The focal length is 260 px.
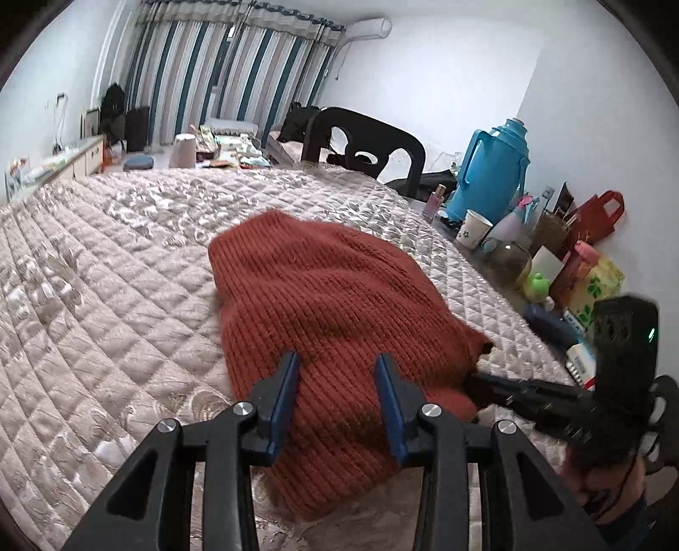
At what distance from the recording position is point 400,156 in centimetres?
200.9

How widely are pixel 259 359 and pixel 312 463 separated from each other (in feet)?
0.183

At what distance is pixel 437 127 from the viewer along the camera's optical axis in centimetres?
185.1

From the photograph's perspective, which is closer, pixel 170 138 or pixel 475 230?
pixel 475 230

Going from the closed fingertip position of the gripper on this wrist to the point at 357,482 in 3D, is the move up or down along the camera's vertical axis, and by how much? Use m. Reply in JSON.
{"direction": "down", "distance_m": 0.042}

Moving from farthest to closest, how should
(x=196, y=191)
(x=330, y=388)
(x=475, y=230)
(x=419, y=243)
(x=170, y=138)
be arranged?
(x=170, y=138) > (x=475, y=230) > (x=419, y=243) > (x=196, y=191) > (x=330, y=388)

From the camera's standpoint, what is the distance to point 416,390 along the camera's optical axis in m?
0.086

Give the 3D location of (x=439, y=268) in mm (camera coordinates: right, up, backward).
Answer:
(159, 37, -377)

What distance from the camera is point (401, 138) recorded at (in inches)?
25.22

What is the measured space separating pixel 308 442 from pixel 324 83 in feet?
15.049

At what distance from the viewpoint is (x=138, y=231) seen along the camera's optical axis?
9.01 inches

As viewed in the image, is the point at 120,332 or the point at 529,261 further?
the point at 529,261

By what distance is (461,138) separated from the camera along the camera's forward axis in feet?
5.552

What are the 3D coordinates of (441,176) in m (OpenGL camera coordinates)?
(0.560, 0.607, -1.201)

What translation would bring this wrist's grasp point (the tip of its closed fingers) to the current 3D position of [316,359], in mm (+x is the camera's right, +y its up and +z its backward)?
(-9, 3, 11)

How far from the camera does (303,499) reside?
0.080 meters

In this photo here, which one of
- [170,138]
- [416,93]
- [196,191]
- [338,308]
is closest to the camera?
[338,308]

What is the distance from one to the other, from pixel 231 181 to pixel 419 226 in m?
0.358

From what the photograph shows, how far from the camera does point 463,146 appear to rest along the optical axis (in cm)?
168.8

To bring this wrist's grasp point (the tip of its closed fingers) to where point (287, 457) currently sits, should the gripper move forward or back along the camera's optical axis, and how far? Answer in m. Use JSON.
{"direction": "back", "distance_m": 0.040}

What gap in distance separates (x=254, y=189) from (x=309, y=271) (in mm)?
294

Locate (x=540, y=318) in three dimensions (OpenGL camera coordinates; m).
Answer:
(0.367, -0.047, -0.359)

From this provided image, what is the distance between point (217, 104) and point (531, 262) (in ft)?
13.519

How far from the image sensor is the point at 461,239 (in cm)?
54.3

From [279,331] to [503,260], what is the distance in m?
0.534

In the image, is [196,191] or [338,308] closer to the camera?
[338,308]

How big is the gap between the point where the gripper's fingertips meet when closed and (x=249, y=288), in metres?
0.063
